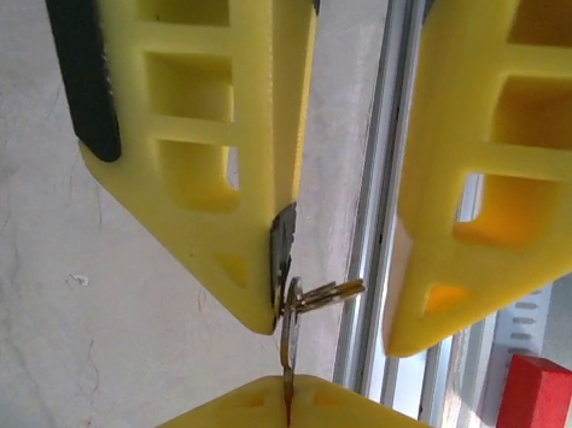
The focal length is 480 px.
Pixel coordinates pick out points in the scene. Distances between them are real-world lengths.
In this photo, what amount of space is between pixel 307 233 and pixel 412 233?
240mm

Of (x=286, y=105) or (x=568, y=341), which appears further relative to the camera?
(x=568, y=341)

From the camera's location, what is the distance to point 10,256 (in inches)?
10.60

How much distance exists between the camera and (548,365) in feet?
1.03

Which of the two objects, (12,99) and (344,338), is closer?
(12,99)

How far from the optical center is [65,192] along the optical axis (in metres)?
0.27

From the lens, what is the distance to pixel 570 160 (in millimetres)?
52

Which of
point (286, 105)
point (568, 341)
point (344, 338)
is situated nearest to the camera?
point (286, 105)

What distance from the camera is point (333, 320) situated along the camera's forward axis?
309 mm

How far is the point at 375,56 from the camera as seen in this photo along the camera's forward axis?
303 mm

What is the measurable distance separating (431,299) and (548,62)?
0.03 m

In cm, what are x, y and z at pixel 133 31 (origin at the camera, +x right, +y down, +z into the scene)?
(-1.7, -2.1, 5.4)

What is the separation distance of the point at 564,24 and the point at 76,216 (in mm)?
269

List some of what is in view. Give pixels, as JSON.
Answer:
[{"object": "key", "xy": [286, 350]}]

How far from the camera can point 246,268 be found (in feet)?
0.23

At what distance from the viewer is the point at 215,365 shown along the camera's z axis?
297 millimetres

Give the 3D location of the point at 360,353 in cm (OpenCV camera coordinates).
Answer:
(5.0, 9.4, 31.6)

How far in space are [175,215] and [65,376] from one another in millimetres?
263
